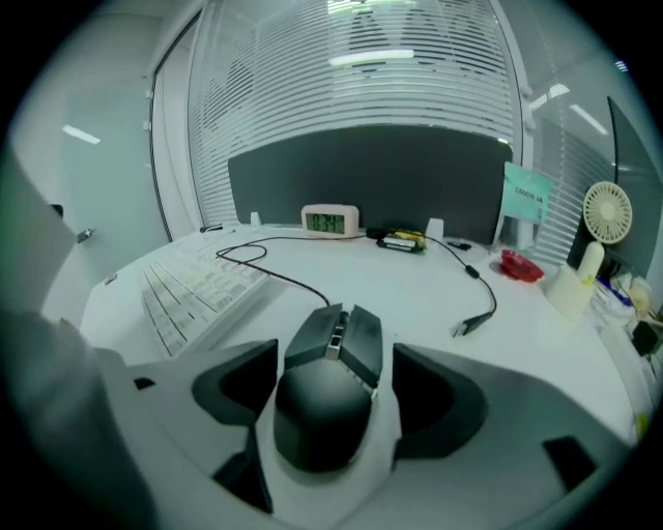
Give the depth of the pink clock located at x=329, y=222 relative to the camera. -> Roughly 35.0 cm.
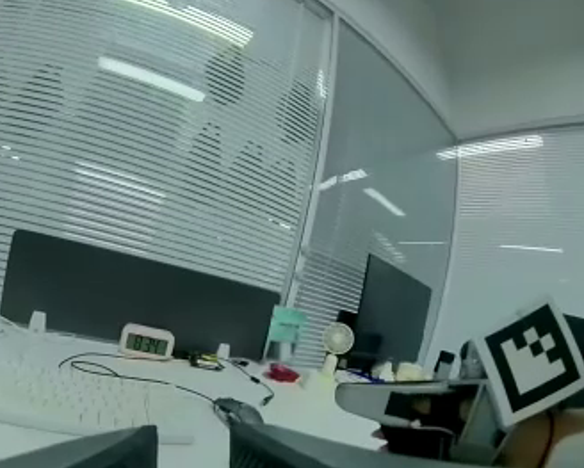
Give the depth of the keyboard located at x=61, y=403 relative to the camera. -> Roughly 21.6 cm.
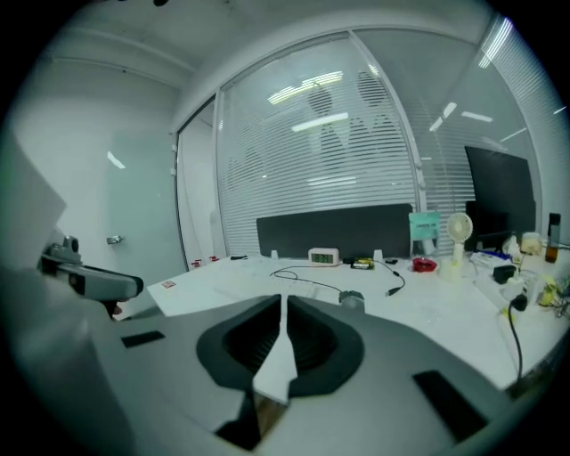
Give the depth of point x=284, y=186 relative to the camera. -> Roughly 76.2 cm.
